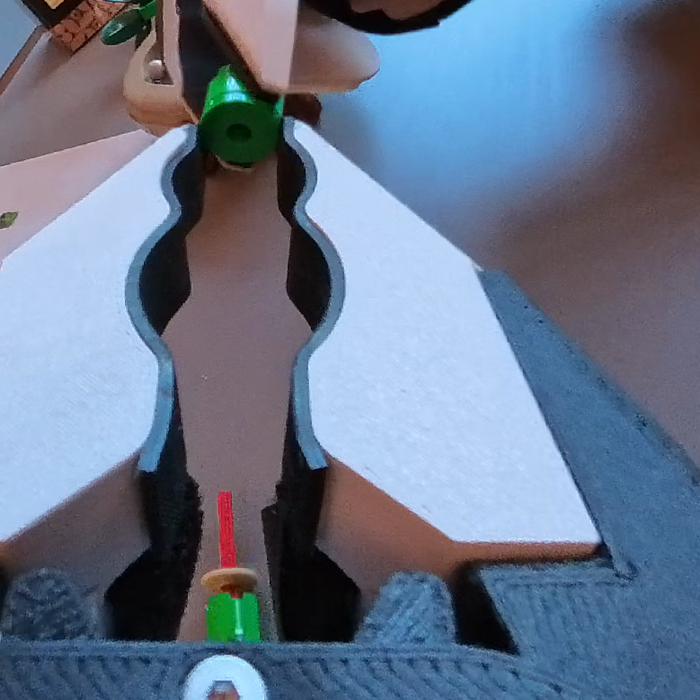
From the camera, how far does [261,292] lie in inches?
11.85

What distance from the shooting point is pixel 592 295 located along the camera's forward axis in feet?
0.800

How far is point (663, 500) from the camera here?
0.251 ft

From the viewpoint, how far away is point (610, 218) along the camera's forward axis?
25.3cm

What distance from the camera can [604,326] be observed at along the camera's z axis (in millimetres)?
238

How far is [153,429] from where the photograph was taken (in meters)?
0.075

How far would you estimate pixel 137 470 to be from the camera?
0.237 feet
